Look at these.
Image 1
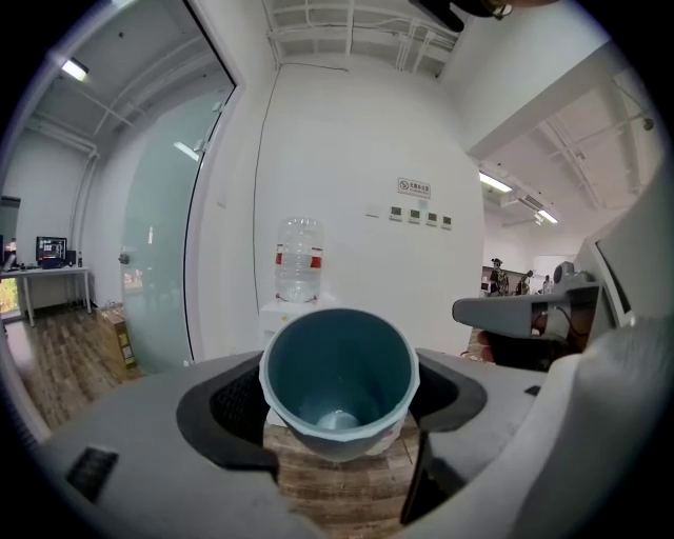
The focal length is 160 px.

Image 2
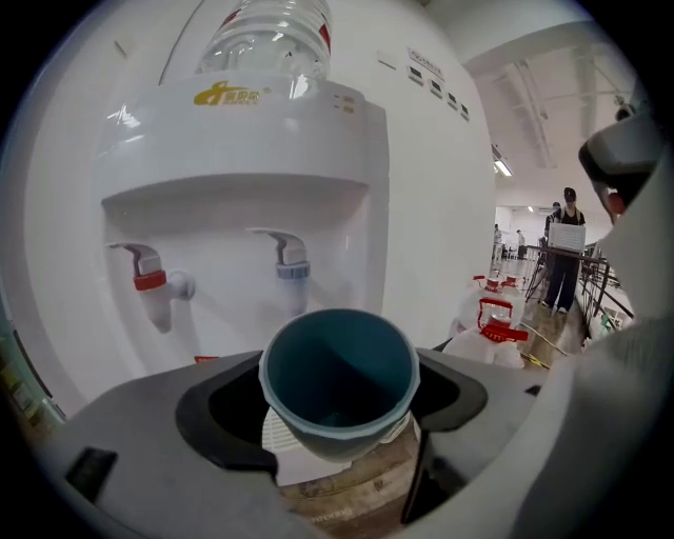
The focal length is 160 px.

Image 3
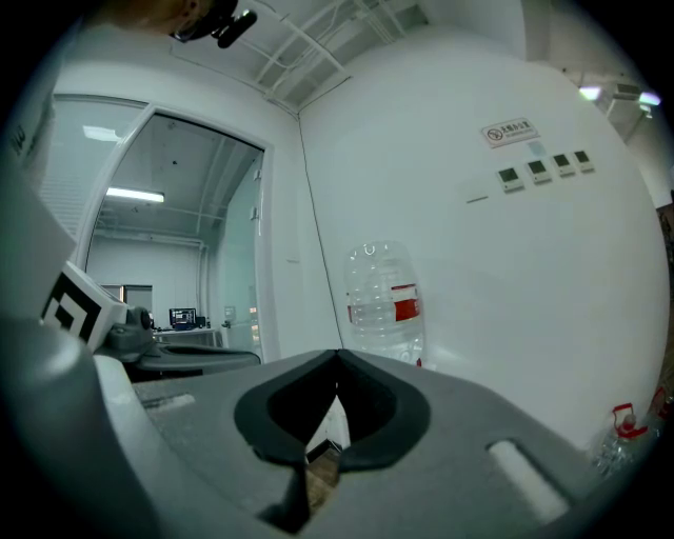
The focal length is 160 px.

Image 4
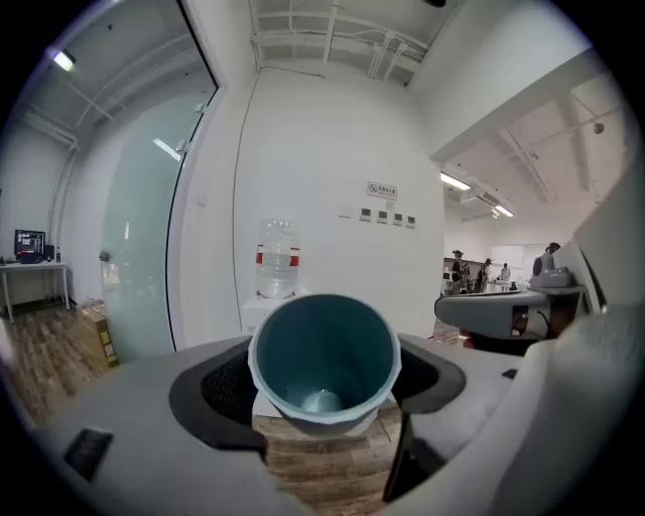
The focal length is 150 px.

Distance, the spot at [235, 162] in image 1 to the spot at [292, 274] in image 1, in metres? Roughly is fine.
0.96 m
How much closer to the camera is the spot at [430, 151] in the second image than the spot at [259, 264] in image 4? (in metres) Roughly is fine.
0.28 m
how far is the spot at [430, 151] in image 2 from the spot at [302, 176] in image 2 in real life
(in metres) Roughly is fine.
0.69 m
